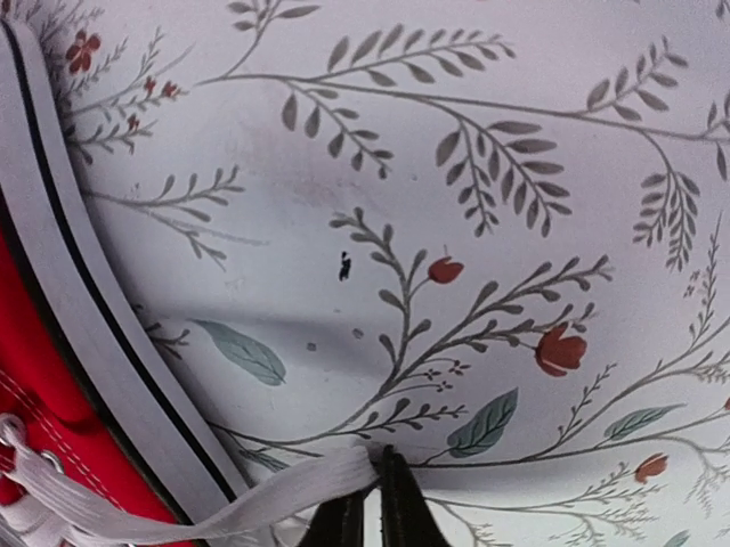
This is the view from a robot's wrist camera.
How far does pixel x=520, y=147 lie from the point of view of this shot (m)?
0.067
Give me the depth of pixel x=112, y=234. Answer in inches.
3.4
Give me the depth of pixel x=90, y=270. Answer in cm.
7.9
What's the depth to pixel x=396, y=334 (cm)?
8.2
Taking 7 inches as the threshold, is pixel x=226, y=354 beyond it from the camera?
no
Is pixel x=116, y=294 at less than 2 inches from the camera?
no
